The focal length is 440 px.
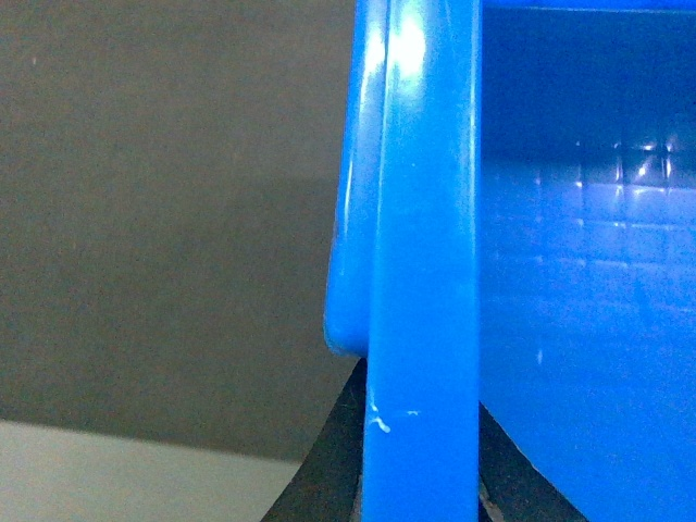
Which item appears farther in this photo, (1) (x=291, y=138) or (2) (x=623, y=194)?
(1) (x=291, y=138)

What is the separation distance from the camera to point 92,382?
1.047 feet

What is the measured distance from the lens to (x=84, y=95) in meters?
0.465

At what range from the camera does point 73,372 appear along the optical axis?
0.324 metres

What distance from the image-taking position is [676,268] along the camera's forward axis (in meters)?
0.227

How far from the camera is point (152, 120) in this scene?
0.441 metres

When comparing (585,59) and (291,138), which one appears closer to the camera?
(585,59)

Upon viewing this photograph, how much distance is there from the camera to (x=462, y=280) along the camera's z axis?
0.208 ft

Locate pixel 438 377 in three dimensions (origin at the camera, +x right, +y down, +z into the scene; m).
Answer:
(0.011, 0.015, 0.062)

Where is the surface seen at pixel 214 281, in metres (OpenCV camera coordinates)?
(-0.116, 0.008, 0.357)

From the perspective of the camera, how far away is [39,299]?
0.358 m

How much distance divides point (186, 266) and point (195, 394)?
0.353 feet

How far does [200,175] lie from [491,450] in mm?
388

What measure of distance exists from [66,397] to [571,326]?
0.368 m

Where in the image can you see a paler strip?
(120, 480)

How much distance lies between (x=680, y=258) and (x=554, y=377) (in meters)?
0.094

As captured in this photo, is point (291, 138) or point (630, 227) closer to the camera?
point (630, 227)

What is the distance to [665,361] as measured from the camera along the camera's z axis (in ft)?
0.709
